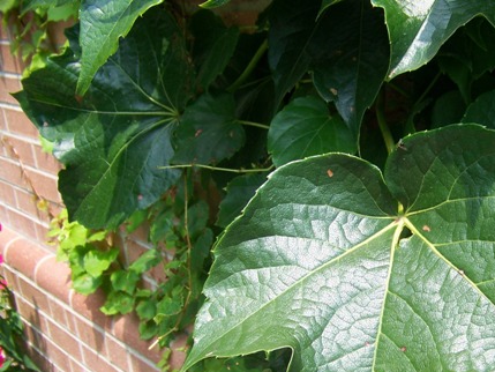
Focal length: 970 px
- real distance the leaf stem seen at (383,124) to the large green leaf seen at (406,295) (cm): 12.3
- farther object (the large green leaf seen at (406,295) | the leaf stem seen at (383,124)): leaf stem
